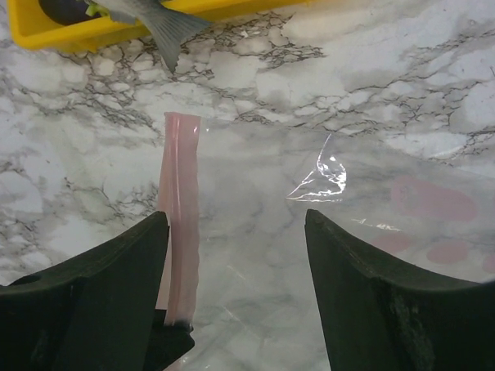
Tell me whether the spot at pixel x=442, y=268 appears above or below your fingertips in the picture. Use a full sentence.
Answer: In the picture, the spot at pixel x=442, y=268 is below the fingertips.
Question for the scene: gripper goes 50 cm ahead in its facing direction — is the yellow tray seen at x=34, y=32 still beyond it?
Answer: no
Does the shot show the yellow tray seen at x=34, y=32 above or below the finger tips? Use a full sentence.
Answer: The yellow tray seen at x=34, y=32 appears above the finger tips in the shot.
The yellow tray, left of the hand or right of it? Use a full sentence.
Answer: In this image, the yellow tray sits on the gripper's left.
